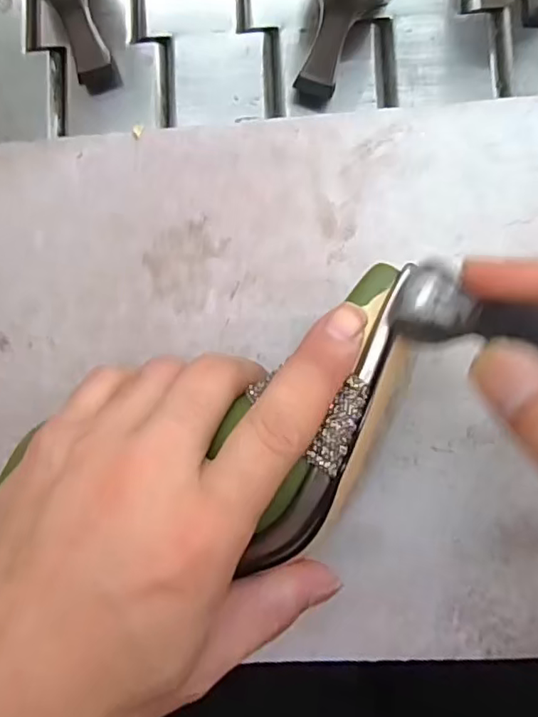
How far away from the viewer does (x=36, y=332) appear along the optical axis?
265 millimetres

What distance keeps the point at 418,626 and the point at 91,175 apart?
0.256 m

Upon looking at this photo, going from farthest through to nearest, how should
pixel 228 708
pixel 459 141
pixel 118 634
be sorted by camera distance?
1. pixel 228 708
2. pixel 459 141
3. pixel 118 634

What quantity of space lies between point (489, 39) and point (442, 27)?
0.089 ft

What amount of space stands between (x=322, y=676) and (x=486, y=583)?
0.287 m

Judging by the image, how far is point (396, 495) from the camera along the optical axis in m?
0.275

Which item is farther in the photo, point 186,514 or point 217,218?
point 217,218

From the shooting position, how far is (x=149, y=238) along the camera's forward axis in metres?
0.264

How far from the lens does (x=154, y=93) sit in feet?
1.021

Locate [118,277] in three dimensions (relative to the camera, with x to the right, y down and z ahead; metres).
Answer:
(-0.073, -0.040, 0.265)

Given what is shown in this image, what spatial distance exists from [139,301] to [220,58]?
15.7 centimetres

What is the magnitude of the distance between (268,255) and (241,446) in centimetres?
11.7

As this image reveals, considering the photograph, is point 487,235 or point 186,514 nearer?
point 186,514

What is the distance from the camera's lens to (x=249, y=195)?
263 millimetres

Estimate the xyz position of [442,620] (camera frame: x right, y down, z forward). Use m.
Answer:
(0.075, 0.113, 0.277)

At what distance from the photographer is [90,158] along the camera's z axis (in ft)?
0.850

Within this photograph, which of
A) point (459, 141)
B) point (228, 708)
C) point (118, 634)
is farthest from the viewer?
point (228, 708)

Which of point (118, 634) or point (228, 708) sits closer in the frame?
point (118, 634)

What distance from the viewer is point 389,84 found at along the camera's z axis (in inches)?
12.29

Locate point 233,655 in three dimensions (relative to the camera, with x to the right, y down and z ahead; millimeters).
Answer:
(-13, 97, 205)

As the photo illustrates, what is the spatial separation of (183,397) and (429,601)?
0.513 feet

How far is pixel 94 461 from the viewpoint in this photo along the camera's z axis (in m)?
0.187

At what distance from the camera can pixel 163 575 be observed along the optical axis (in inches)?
6.66
